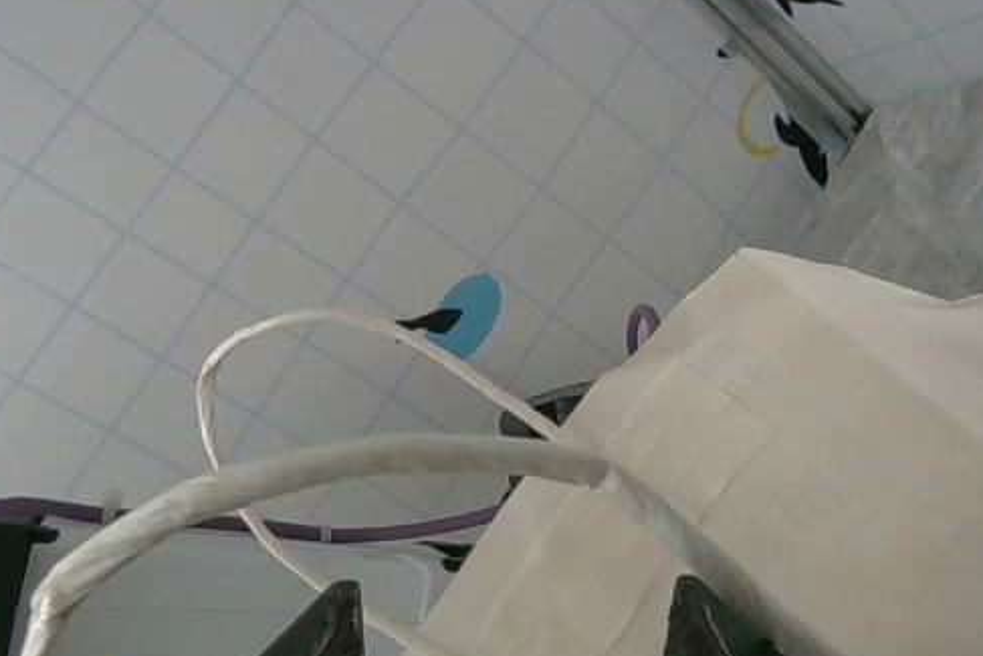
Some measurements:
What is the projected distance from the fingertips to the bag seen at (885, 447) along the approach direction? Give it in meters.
Approximately 0.126 m
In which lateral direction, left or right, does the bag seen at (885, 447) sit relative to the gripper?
Right
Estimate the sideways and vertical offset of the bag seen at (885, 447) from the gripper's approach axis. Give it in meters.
0.111 m right, 0.060 m down
